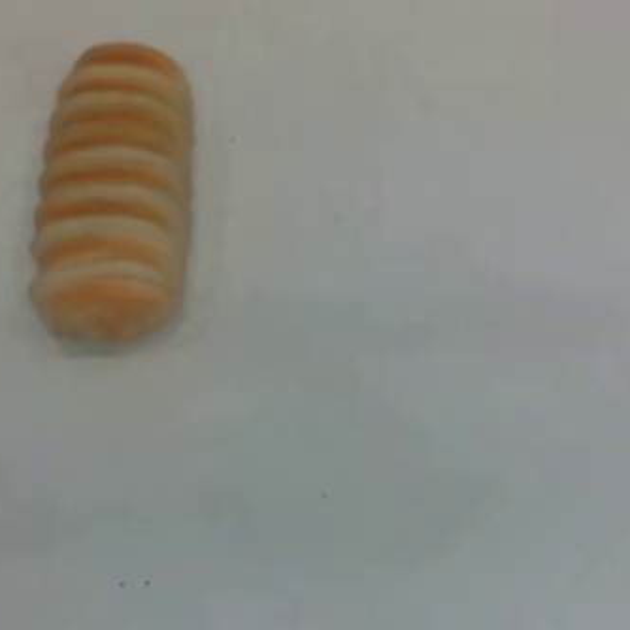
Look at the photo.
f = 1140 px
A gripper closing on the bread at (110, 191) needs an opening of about 7 centimetres.
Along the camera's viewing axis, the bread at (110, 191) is 48 centimetres out.
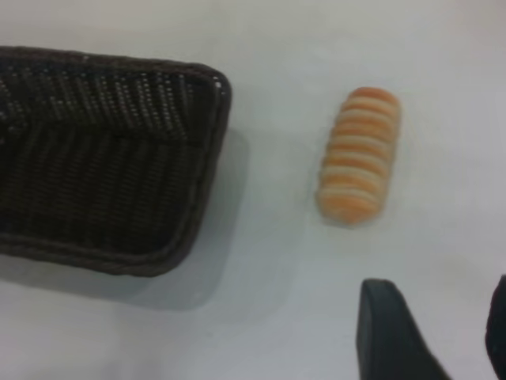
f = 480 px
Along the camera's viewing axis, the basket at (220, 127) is 40 centimetres out.
